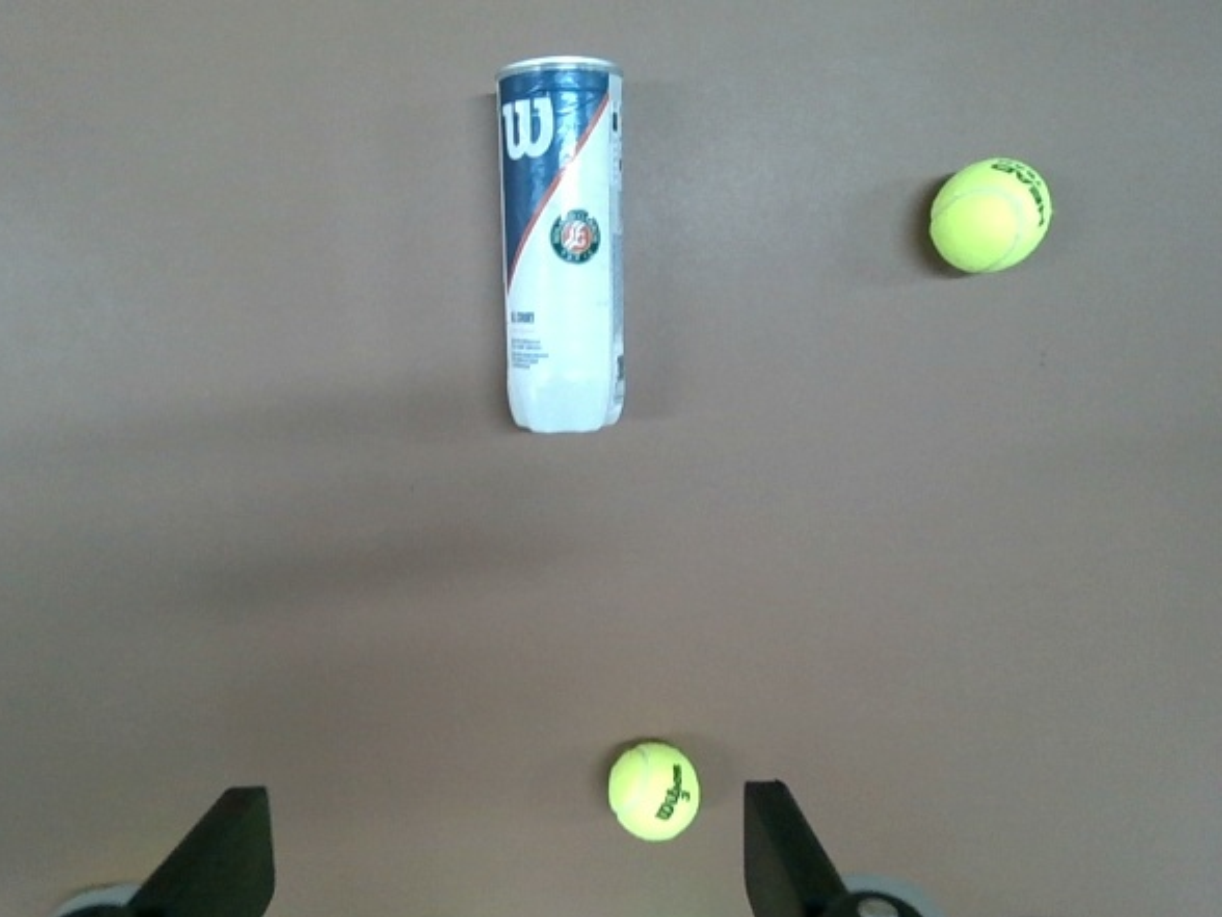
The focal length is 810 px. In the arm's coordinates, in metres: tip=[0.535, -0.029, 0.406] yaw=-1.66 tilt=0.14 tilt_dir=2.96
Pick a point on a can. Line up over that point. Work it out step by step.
Can: at (560, 102)
Where the gripper would land: (547, 438)
Gap right in the picture ≈ 0.012 m
Gap up in the picture ≈ 0.200 m
Picture right, in the arm's axes = (cos(yaw), sin(yaw)) = (cos(-1.66), sin(-1.66)) = (-0.089, -0.996)
Picture up, in the arm's axes = (-sin(yaw), cos(yaw)) = (0.996, -0.089)
Move = gap right · picture right + gap up · picture up = 0.012 · (-0.089, -0.996) + 0.200 · (0.996, -0.089) = (0.198, -0.030) m
Target = tip + move = (0.535, -0.029) + (0.198, -0.030) = (0.733, -0.059) m
Distance to move = √(0.198² + (-0.030)²) = 0.200 m
Lined up to begin with (within 0.02 m)? 0.200 ≥ 0.02, so no
